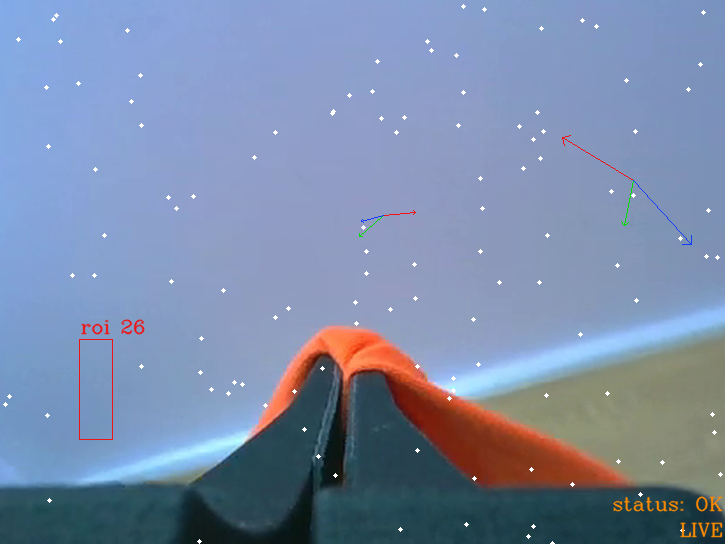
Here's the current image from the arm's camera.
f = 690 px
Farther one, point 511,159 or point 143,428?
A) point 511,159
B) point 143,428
B
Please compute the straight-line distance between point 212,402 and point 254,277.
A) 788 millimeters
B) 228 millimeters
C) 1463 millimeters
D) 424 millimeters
B
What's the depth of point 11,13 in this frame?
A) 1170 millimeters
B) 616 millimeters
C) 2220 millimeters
B
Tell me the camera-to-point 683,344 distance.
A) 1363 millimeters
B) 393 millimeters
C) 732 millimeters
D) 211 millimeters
C
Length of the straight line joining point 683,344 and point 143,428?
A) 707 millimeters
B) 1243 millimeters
A
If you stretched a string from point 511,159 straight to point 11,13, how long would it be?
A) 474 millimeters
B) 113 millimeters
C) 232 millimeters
A
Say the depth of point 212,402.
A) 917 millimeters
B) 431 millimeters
A
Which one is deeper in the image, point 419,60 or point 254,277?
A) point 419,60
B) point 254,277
B
